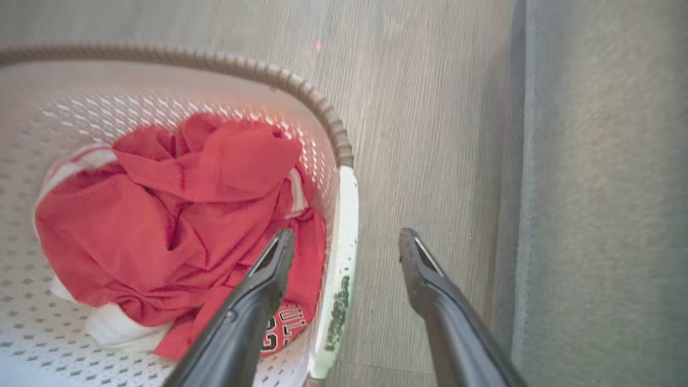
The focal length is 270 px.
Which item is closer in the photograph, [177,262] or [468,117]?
[177,262]

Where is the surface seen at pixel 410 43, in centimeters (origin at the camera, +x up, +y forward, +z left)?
(18.6, 32.7, -8.5)

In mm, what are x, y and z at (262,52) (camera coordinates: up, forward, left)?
(173, 325, 100)

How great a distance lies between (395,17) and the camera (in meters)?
0.33

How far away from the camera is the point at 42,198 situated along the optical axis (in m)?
0.22

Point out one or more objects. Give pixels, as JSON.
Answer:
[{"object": "basket", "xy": [322, 107]}]

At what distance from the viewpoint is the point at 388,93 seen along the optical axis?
1.037ft

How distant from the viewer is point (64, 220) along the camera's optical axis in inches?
8.62

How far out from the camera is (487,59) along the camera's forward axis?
32.3 cm

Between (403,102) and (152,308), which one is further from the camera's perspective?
(403,102)

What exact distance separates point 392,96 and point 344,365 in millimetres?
304

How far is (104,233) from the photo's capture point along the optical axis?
216mm

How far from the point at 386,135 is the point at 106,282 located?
300mm

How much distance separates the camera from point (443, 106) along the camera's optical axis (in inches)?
12.33

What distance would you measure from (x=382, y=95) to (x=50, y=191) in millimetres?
339

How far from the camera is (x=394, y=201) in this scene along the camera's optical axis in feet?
0.97

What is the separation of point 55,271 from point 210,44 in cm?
28.9
